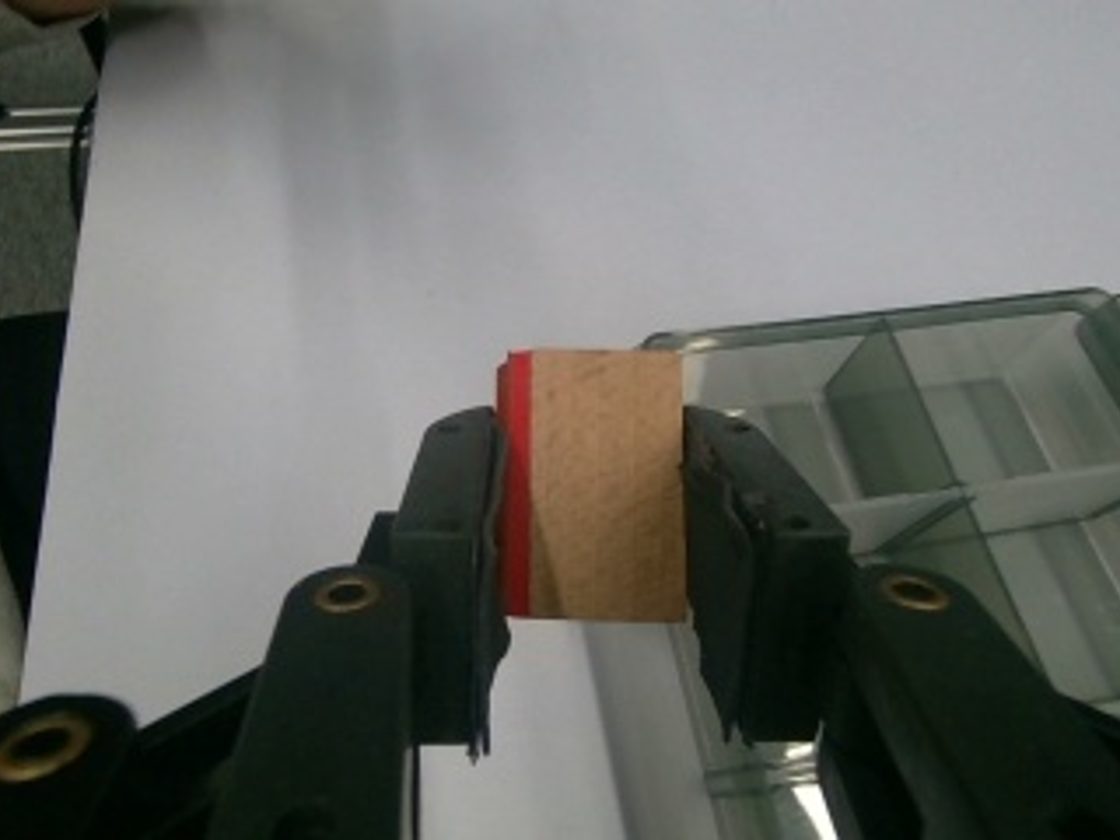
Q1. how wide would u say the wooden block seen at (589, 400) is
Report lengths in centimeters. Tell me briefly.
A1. To fit around the wooden block seen at (589, 400), the fingers should spread 1.9 centimeters.

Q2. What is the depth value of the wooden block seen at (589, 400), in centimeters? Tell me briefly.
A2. The wooden block seen at (589, 400) sits 8.4 centimeters from the camera.

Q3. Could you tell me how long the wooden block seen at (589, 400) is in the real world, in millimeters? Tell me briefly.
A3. The longest measurement of the wooden block seen at (589, 400) is around 29 millimeters.

